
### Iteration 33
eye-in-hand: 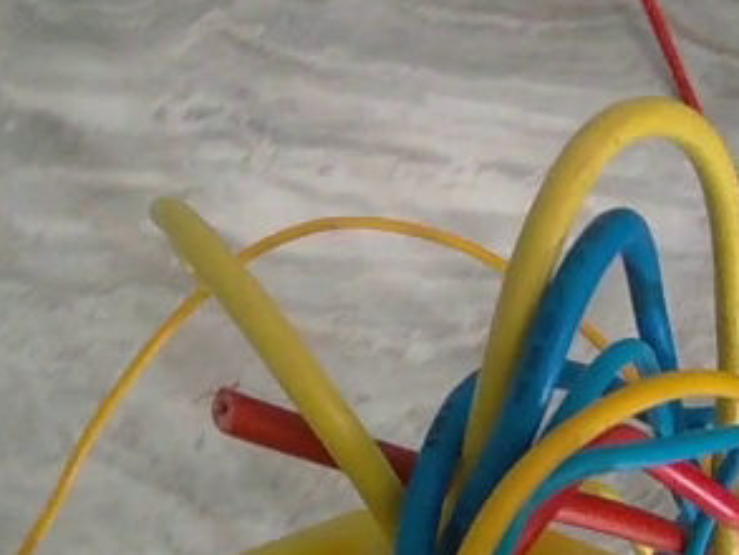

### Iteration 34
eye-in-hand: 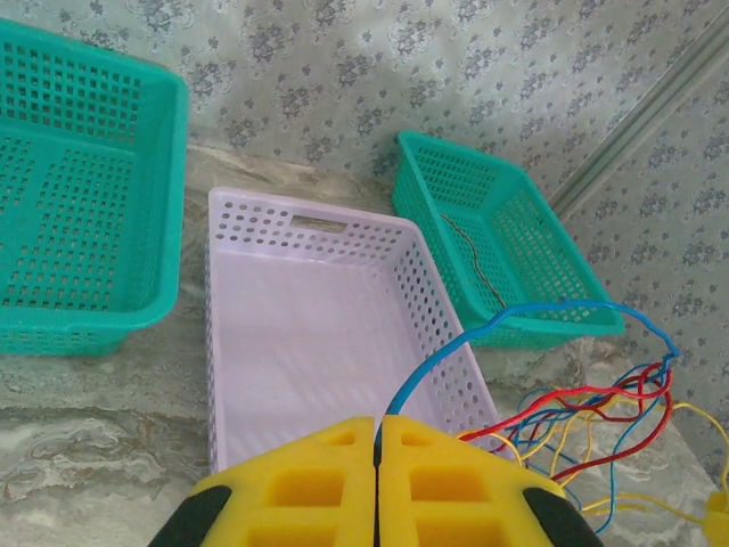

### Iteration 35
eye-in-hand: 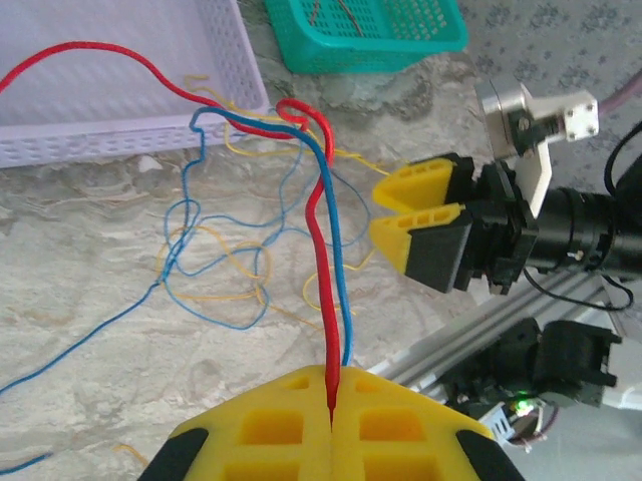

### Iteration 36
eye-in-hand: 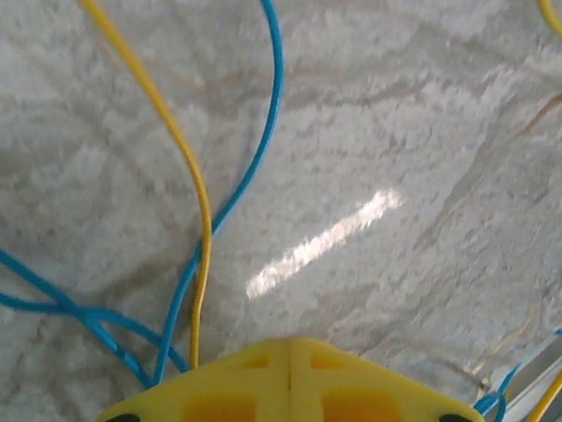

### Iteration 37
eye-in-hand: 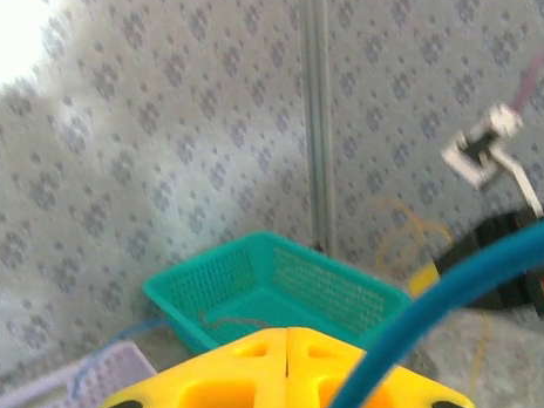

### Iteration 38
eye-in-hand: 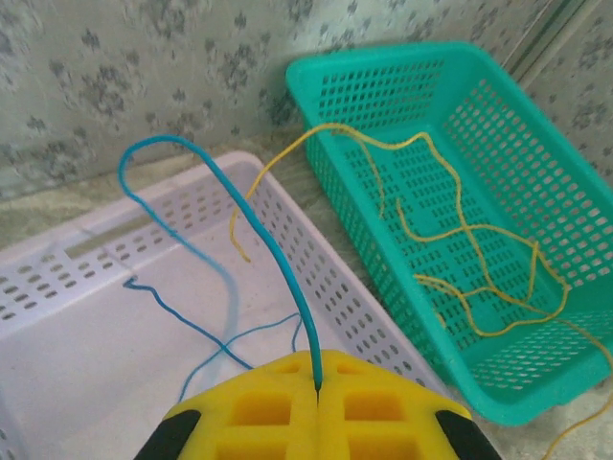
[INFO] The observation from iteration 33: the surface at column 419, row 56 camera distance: 21.6 centimetres.
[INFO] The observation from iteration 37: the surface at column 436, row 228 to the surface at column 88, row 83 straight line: 64.2 centimetres.
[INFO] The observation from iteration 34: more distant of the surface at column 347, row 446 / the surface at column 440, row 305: The surface at column 440, row 305.
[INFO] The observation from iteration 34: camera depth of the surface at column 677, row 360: 73.9 centimetres.
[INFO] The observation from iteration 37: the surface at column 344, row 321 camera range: 74.6 centimetres.
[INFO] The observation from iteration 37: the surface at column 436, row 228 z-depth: 85.9 centimetres.
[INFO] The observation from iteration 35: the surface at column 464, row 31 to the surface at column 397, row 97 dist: 12.1 centimetres.
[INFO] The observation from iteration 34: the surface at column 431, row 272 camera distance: 51.2 centimetres.
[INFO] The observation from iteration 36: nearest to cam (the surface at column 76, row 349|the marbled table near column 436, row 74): The surface at column 76, row 349.
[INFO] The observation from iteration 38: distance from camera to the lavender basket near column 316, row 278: 32.6 centimetres.
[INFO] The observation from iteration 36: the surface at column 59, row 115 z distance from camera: 9.3 centimetres.
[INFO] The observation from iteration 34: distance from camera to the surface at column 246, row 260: 51.2 centimetres.
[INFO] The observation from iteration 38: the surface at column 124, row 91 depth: 31.4 centimetres.
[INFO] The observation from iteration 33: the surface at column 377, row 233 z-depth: 20.4 centimetres.
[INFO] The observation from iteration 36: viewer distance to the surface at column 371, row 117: 11.8 centimetres.
